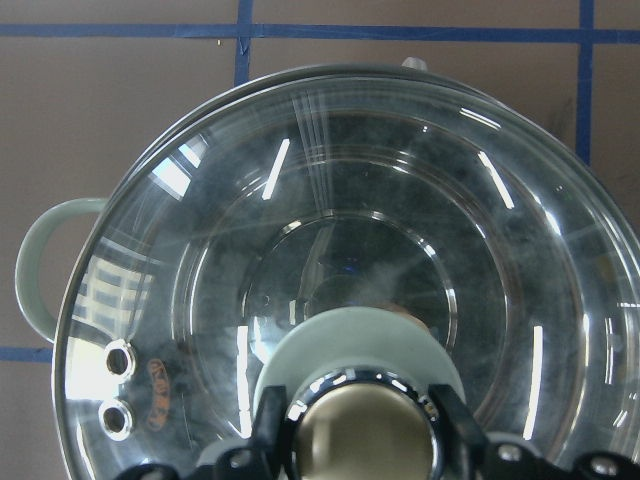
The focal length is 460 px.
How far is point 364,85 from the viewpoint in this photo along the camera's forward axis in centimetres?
18.6

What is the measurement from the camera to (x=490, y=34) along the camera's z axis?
32.3cm

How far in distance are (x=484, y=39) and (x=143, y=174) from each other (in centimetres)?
25.4

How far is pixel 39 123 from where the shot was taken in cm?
33.6

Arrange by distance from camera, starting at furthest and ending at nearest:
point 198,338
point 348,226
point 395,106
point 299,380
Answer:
point 348,226 → point 198,338 → point 395,106 → point 299,380

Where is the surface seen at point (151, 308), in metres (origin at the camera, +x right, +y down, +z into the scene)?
(-0.078, 0.032, 0.207)

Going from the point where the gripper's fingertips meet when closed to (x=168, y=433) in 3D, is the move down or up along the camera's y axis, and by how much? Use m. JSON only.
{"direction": "down", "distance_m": 0.027}

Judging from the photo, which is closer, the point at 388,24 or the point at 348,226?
the point at 348,226

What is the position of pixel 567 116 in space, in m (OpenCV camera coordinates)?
(0.167, -0.083, 0.319)

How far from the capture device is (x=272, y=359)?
0.151 meters

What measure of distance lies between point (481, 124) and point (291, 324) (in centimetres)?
13.1

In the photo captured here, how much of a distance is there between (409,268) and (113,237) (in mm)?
153

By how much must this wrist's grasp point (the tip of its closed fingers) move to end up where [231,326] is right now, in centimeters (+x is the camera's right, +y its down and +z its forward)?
(-5.7, -1.6, 6.8)

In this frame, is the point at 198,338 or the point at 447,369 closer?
the point at 447,369

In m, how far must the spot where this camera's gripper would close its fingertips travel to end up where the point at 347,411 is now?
0.038

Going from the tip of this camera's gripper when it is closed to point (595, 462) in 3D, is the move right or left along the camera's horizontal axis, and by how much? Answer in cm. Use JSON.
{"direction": "right", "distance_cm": 5.2}

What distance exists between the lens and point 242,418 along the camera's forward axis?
0.721 ft

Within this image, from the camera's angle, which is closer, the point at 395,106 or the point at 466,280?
the point at 395,106

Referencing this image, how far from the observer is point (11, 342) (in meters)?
0.333

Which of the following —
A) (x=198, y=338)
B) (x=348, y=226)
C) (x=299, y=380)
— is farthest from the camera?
(x=348, y=226)

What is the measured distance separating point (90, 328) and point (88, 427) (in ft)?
0.132

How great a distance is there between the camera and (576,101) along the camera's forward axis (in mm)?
319

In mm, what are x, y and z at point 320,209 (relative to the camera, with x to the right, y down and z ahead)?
(-3, -14, 232)

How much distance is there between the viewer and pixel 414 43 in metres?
0.325

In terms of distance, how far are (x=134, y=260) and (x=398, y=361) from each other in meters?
0.124

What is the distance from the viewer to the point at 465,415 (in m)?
0.133

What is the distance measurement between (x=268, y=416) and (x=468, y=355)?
16.0 centimetres
